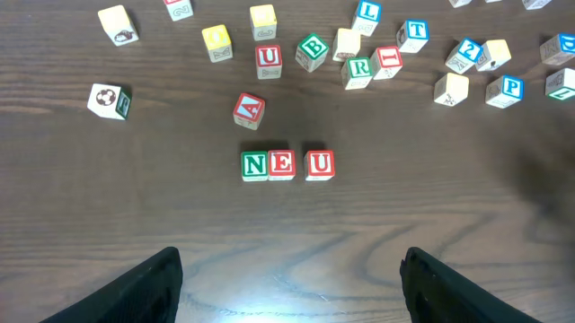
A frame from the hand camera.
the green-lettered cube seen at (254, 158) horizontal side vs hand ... Left
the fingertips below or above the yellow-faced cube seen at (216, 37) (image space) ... Below
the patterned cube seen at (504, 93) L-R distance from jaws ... 0.285 metres to the right
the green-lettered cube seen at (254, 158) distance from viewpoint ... 0.329 metres
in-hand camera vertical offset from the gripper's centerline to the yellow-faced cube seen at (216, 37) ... 0.053 metres up
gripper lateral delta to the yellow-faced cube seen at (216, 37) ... 0.089 metres to the left
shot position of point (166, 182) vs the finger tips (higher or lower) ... Higher
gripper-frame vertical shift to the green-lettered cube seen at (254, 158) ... 0.069 metres down
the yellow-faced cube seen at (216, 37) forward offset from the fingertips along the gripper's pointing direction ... 0.317 metres
